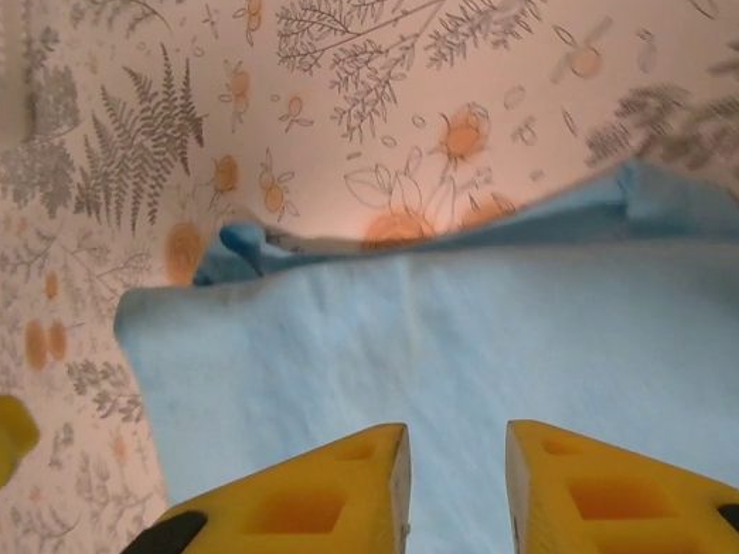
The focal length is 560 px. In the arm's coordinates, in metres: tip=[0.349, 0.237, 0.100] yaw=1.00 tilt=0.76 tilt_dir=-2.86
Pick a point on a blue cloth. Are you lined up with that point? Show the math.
Blue cloth: at (637, 315)
Spot straight below the gripper: (603, 372)
Gap right in the image ≈ 0.010 m
Gap up in the image ≈ 0.016 m
Image right, in the arm's axes = (cos(yaw), sin(yaw)) = (cos(1.00), sin(1.00)) = (0.540, 0.841)
Image up, in the arm's axes = (-sin(yaw), cos(yaw)) = (-0.841, 0.540)
Move = gap right * image right + gap up * image up = 0.010 * (0.540, 0.841) + 0.016 * (-0.841, 0.540) = (-0.008, 0.017) m
New position = tip + move = (0.349, 0.237) + (-0.008, 0.017) = (0.341, 0.254) m
Length of the move = sqrt((-0.008)^2 + 0.017^2) = 0.019 m
Lined up (within 0.02 m)? 0.019 < 0.02, so yes
